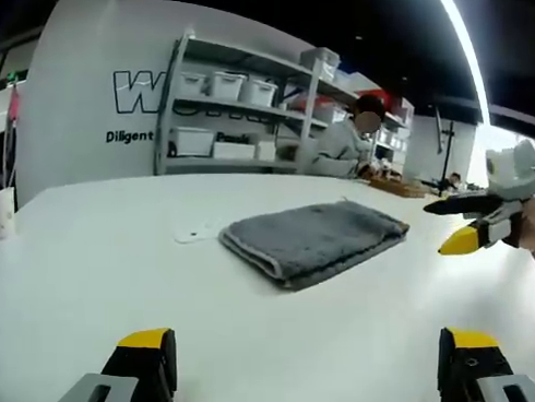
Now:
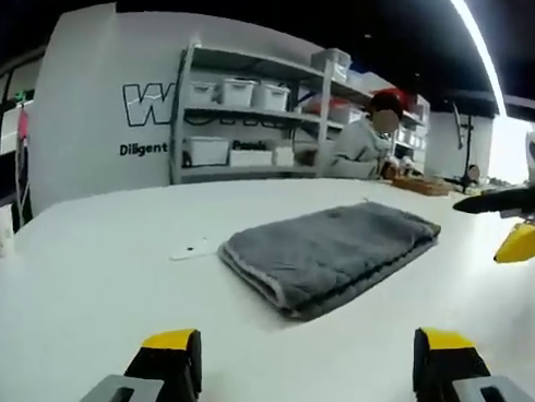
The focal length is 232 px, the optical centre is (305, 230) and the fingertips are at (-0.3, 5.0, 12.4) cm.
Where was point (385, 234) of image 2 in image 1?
[360, 228]
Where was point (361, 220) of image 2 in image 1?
[340, 216]
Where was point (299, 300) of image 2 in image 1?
[292, 273]
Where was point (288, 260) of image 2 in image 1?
[281, 244]
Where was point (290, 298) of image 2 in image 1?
[285, 271]
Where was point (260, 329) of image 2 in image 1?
[258, 295]
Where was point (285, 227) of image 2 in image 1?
[277, 218]
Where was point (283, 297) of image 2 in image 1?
[280, 270]
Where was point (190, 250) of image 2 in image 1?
[193, 235]
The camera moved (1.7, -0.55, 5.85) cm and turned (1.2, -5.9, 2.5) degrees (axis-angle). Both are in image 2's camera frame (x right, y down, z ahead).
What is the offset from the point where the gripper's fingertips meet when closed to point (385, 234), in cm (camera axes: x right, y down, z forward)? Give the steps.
Match in image 1: (360, 228)
Lens distortion: small
Without the rotation = (360, 228) rotated by (-1.2, 5.9, -2.5) degrees = (386, 230)
Parallax in y = 230 - 234 = -4 px, too small to triangulate
Estimated depth ≈ 31.1 cm
Right of the camera ≈ 11.3 cm
Down from the camera ≈ 0.6 cm
Offset = (right, down, depth) - fingertips = (11.3, 0.6, 31.1) - (-0.3, 5.0, 12.4) = (11.6, -4.4, 18.7) cm
Between the fingers? no
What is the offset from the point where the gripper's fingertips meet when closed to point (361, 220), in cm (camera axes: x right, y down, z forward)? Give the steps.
Match in image 1: (340, 216)
Lens distortion: small
Without the rotation = (340, 216) rotated by (-1.2, 5.9, -2.5) degrees = (364, 219)
Parallax in x = 364 - 361 = 3 px, too small to triangulate
Estimated depth ≈ 35.6 cm
Right of the camera ≈ 8.9 cm
Down from the camera ≈ -1.6 cm
Offset = (right, down, depth) - fingertips = (8.9, -1.6, 35.6) - (-0.3, 5.0, 12.4) = (9.2, -6.6, 23.2) cm
Between the fingers? no
